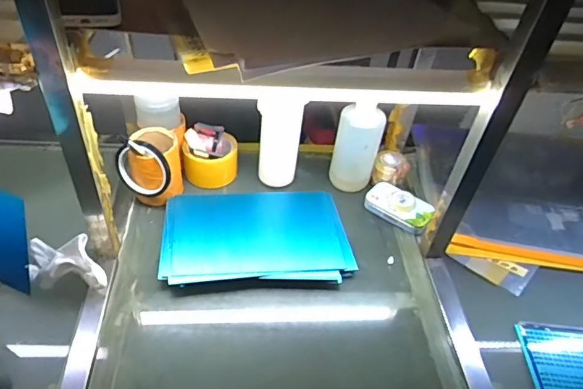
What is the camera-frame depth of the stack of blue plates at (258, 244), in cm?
72.3
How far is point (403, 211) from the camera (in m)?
0.772
